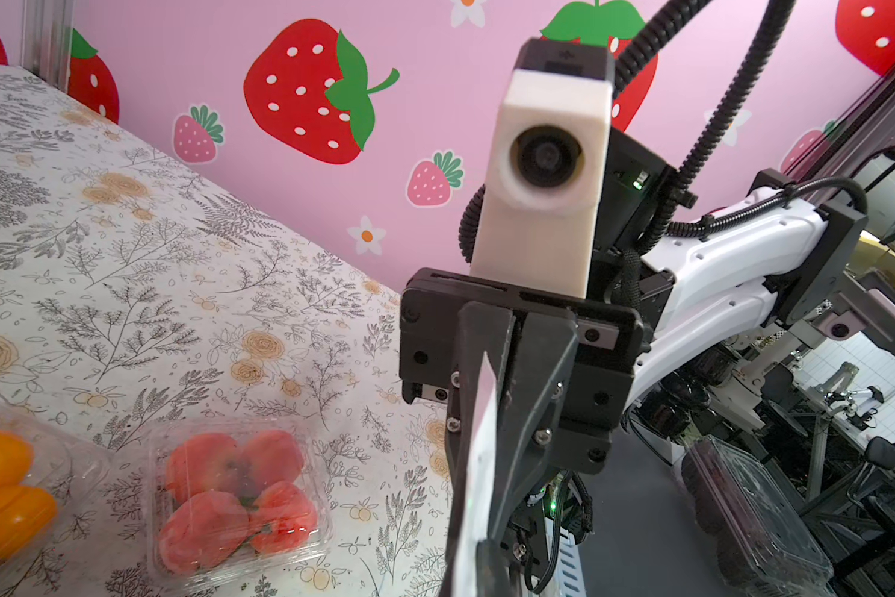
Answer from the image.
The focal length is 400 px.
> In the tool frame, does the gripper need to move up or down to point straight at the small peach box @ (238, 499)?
You'd move down.
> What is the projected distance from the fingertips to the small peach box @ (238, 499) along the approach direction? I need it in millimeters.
111 millimeters from the fingertips.
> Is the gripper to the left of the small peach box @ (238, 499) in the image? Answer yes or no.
no
